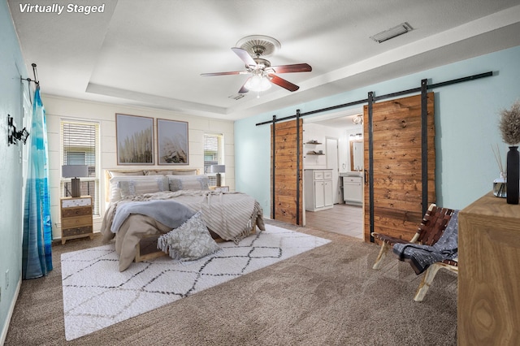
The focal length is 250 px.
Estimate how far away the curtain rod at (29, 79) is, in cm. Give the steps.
Edge pixels: (35, 63), (35, 86)
True size ~ 30.4 cm
Size in pixels = 86 - 63 = 23 px
Depth = focal length * true size / size in pixels = 250 * 30.4 / 23 = 330.4 cm
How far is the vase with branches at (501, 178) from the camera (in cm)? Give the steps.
Edge pixels: (496, 143), (497, 197)
True size ~ 28.5 cm
Size in pixels = sqrt((497 - 496)**2 + (197 - 143)**2) = 54 px
Depth = focal length * true size / size in pixels = 250 * 28.5 / 54 = 131.9 cm
